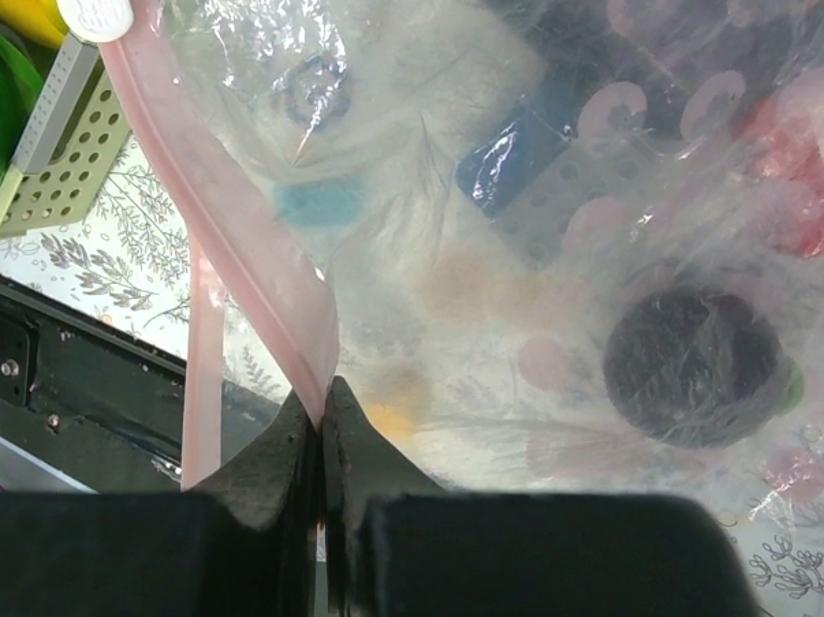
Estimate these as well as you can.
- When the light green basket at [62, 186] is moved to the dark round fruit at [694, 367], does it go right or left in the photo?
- Right.
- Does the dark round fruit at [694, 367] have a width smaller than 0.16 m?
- Yep.
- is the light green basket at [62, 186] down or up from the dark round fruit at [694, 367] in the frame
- Up.
